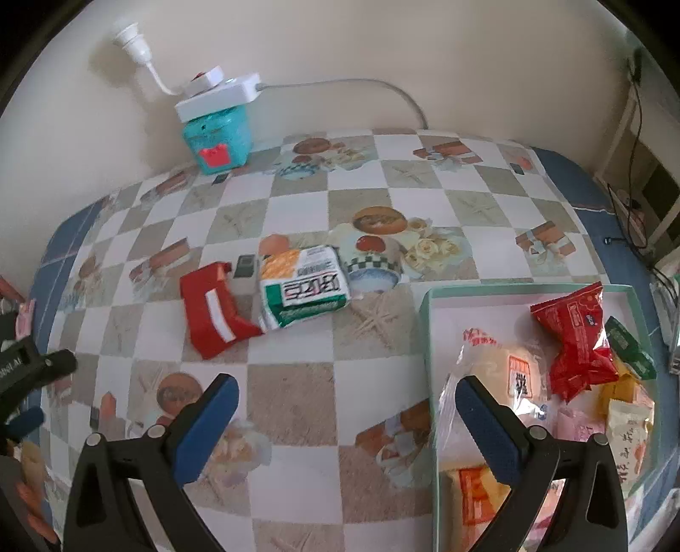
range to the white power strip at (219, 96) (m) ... 0.218
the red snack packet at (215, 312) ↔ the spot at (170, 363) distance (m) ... 0.074
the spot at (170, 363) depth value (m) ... 0.190
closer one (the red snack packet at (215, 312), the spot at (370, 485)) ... spot at (370, 485)
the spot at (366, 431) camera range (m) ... 0.163
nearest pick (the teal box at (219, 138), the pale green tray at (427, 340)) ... pale green tray
